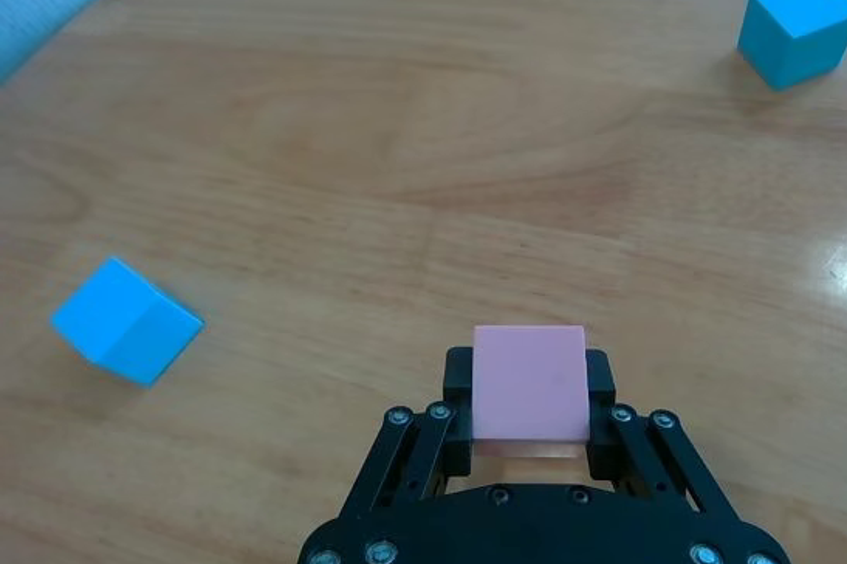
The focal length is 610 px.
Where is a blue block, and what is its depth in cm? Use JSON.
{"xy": [118, 321], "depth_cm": 21.0}
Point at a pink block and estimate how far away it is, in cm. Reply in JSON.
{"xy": [528, 367], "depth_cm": 15.7}
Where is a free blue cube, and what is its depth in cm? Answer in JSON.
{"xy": [799, 22], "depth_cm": 23.1}
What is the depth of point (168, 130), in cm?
30.1
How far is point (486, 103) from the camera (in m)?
0.28
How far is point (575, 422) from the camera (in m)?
0.15
